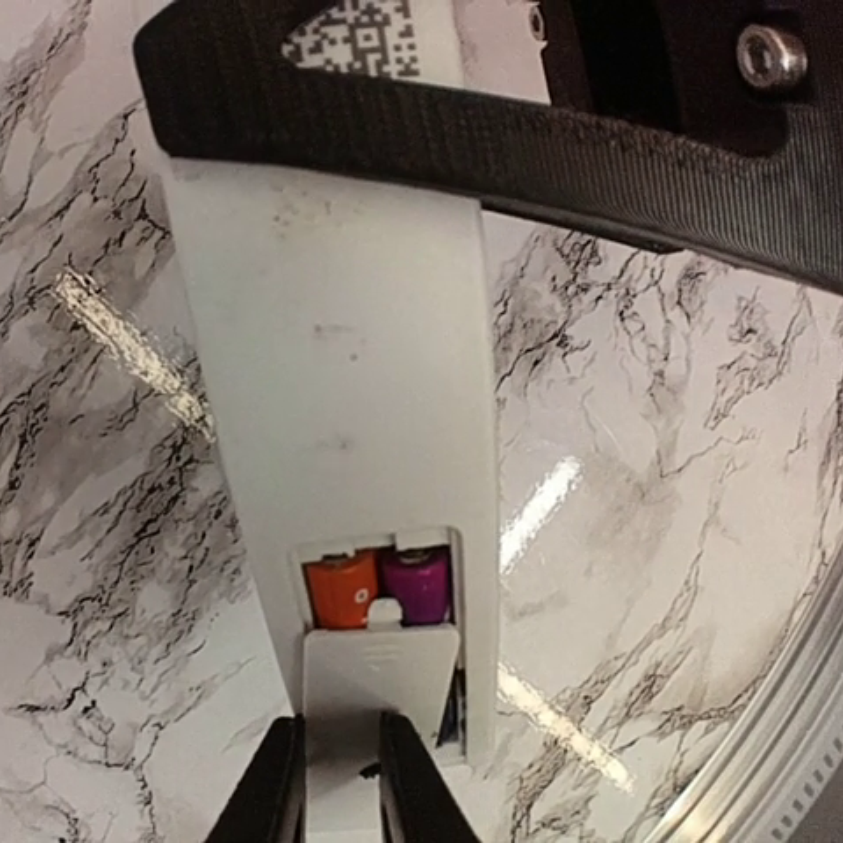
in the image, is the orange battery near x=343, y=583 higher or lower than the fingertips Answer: Higher.
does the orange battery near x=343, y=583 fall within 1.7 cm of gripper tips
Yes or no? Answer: No.
